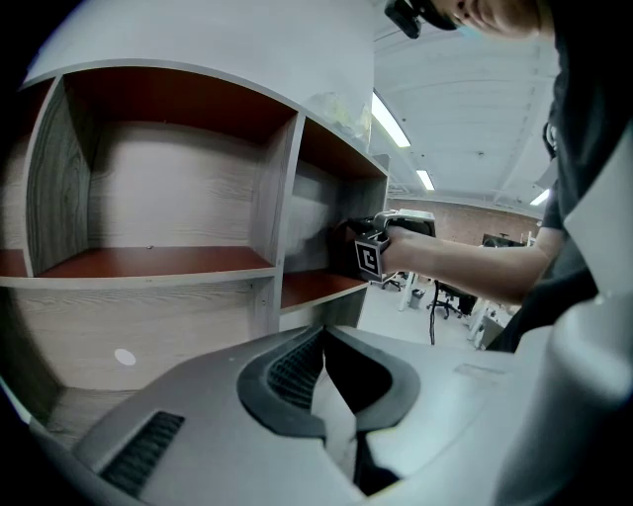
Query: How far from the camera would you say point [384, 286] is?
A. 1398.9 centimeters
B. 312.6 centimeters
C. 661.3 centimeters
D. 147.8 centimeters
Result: B.
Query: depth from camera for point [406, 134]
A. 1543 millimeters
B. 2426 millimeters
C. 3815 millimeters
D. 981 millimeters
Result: A.
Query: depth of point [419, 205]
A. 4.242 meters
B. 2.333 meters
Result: A.
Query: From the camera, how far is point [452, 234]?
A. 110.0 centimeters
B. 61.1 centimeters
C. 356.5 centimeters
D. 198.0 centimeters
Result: C.
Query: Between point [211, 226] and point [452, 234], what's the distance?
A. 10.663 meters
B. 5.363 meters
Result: B.
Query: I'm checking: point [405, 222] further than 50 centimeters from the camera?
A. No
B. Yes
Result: A.
